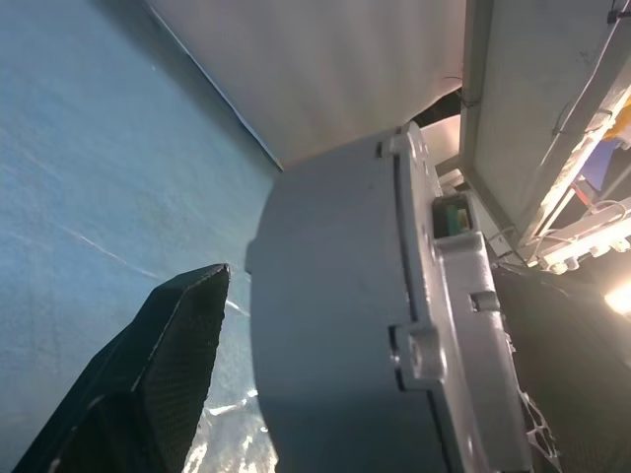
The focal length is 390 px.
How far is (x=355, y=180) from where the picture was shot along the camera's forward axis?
0.075m

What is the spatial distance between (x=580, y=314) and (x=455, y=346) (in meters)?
0.027

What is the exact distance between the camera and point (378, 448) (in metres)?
0.062

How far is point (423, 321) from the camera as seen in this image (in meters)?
0.061

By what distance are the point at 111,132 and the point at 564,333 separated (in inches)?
11.28

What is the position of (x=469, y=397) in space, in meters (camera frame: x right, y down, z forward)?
(0.027, 0.028, 0.068)

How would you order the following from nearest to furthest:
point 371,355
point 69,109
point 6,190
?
point 371,355
point 6,190
point 69,109

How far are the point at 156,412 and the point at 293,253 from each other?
1.39 inches

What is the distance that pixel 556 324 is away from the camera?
0.075 metres

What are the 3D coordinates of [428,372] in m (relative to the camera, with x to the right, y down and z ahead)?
(0.017, 0.020, 0.059)

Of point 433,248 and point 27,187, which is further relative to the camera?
point 27,187

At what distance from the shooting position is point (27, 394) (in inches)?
4.93

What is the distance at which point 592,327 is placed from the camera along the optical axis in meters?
0.072

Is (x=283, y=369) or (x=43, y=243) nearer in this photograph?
(x=283, y=369)

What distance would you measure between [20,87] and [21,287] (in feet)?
0.413

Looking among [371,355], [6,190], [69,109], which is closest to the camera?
[371,355]

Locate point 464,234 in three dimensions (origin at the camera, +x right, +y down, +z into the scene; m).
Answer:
(0.028, -0.001, 0.072)

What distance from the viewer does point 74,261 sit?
17.5 cm

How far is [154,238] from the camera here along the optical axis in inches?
9.73

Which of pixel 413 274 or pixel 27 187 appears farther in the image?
pixel 27 187

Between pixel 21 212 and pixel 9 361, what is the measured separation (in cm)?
6.7

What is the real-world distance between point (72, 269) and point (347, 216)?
153 mm

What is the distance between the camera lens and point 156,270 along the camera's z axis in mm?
230
